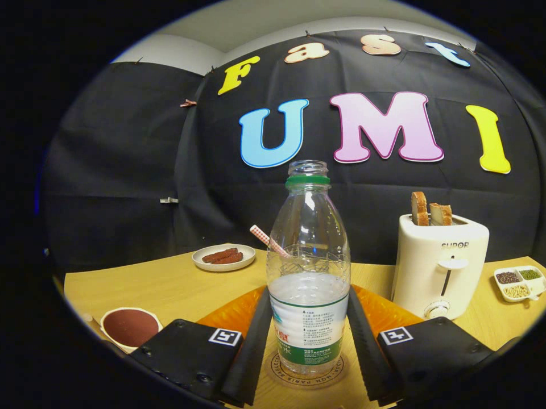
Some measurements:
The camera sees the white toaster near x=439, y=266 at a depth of 5 in.
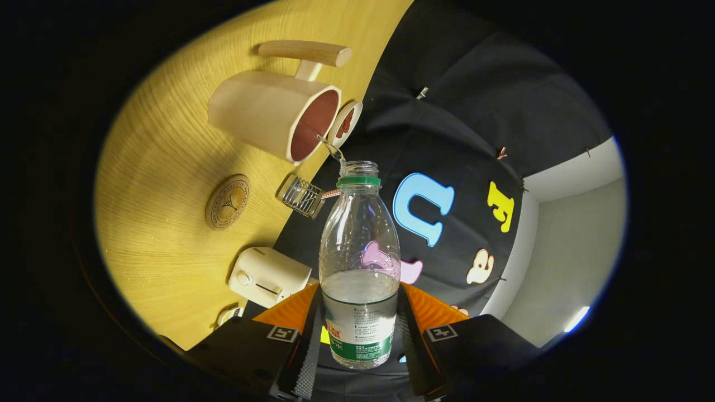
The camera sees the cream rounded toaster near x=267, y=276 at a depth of 12 in.
